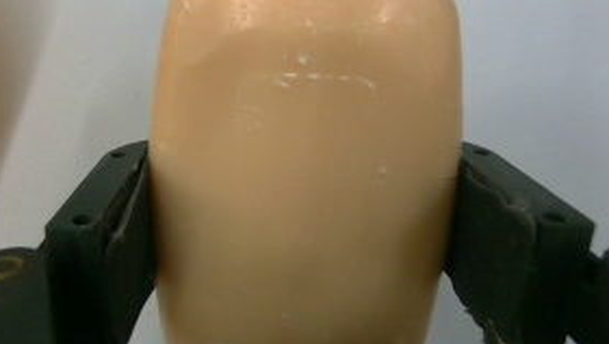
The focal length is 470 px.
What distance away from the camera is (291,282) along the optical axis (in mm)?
84

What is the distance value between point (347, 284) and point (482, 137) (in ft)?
0.249

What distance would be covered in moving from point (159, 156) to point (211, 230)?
0.055ft

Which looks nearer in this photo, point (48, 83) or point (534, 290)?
point (534, 290)

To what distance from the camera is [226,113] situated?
7.8cm

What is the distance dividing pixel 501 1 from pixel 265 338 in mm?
118

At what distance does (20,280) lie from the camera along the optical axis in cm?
6.1

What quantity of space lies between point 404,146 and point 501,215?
19 millimetres

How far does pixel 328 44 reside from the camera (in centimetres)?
7.5

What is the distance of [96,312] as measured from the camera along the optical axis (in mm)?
68

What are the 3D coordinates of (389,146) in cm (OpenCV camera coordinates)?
(1.4, -0.4, 8.1)

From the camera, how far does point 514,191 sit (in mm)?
80

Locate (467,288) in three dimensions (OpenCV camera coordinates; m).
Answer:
(0.029, 0.021, 0.090)

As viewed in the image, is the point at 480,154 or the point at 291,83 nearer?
the point at 291,83

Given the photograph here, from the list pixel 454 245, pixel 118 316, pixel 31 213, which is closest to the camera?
pixel 118 316

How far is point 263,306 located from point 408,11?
0.056 metres

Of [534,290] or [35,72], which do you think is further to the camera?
[35,72]

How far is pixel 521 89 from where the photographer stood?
5.56 inches

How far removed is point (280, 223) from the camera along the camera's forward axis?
0.081 metres

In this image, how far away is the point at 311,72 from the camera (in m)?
0.075

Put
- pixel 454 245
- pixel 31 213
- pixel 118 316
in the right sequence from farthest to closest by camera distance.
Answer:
1. pixel 31 213
2. pixel 454 245
3. pixel 118 316

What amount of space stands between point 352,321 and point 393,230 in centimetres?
1.8

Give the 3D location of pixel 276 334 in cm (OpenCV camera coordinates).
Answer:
(-0.5, 2.9, 8.6)
